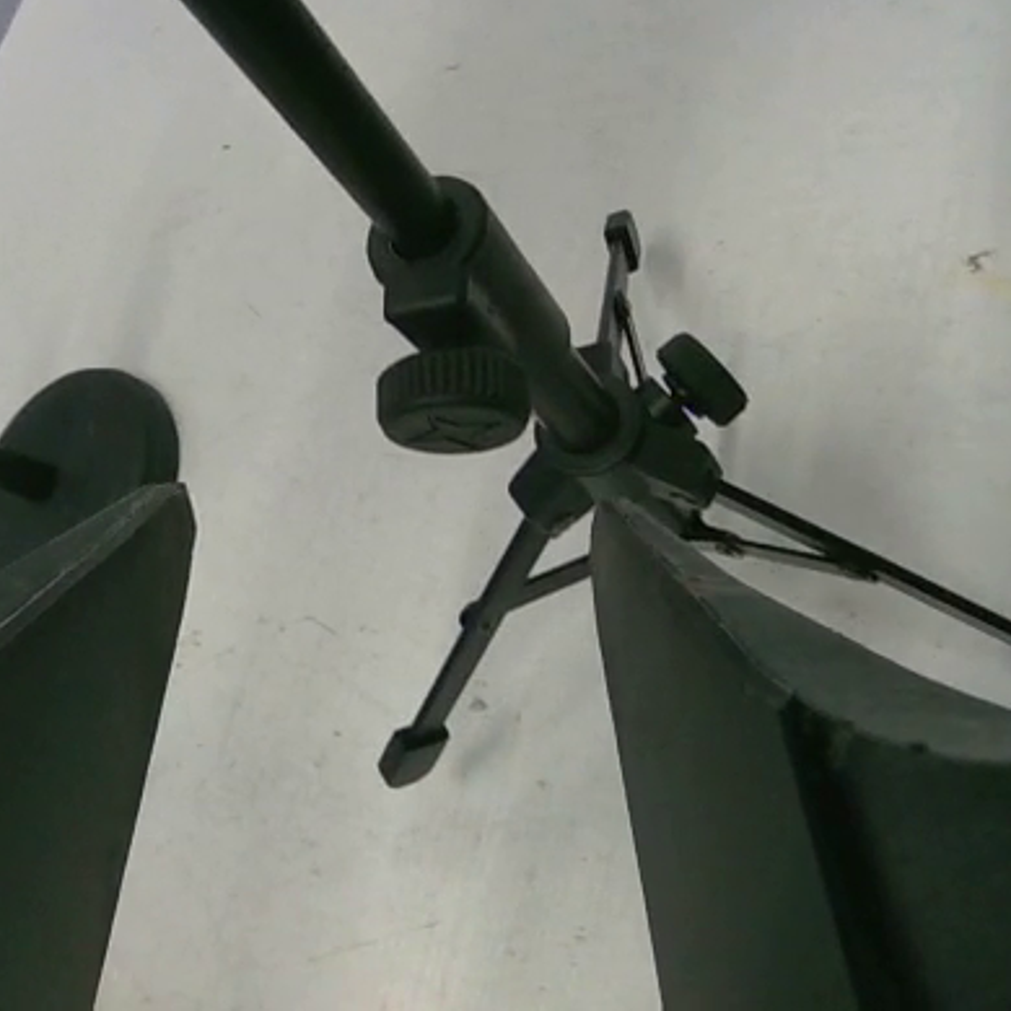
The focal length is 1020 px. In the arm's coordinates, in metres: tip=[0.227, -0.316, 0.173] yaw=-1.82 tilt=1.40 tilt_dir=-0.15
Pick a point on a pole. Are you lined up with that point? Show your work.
Pole: pixel (299, 55)
Spot straight below the gripper: (725, 710)
Offset right in the picture ≈ 0.024 m (measured in the arm's xy plane; from this camera angle, the point appears left of the landing spot)
Offset up in the picture ≈ 0.032 m
Picture right, in the arm's axes = (cos(yaw), sin(yaw)) = (cos(-1.82), sin(-1.82)) = (-0.247, -0.969)
Picture up, in the arm's axes = (-sin(yaw), cos(yaw)) = (0.969, -0.247)
Move = offset right × picture right + offset up × picture up = 0.024 × (-0.247, -0.969) + 0.032 × (0.969, -0.247) = (0.025, -0.031) m
New position = tip + move = (0.227, -0.316) + (0.025, -0.031) = (0.252, -0.347) m
Distance to move = √(0.025² + (-0.031)²) = 0.040 m
Lined up (within 0.02 m)? 0.040 ≥ 0.02, so no
